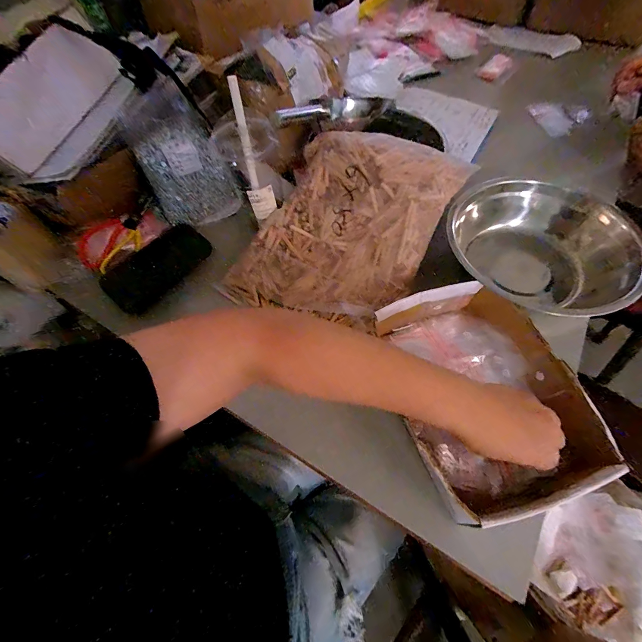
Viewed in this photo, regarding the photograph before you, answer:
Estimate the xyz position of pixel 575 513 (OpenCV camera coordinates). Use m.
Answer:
(0.461, 0.349, 0.569)

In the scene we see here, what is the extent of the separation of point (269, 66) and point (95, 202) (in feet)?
1.14

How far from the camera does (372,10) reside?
0.96m

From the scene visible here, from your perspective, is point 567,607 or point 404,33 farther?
point 404,33

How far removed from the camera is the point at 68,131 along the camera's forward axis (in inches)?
18.68

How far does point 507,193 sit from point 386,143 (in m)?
0.20

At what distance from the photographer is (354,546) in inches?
20.97

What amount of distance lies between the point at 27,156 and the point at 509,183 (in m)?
0.72

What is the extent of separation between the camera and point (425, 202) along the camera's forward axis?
0.45 metres

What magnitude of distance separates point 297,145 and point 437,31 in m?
0.70

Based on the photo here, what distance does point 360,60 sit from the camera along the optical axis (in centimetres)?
82.0

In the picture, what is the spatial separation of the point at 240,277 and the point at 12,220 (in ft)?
1.12

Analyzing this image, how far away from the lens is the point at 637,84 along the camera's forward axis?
0.63 m

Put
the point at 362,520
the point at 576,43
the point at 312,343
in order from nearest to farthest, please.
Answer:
the point at 312,343 → the point at 362,520 → the point at 576,43

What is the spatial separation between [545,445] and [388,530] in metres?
0.36

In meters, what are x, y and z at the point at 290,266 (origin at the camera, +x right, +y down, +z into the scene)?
(-0.047, -0.084, 0.488)

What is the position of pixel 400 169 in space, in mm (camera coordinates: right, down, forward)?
(115, -218, 453)

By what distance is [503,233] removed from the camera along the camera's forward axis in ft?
1.66

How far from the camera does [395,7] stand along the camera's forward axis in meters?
1.04

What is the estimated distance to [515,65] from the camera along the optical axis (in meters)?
0.80

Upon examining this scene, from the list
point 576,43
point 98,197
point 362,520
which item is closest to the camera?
point 98,197

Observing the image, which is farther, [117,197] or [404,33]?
[404,33]
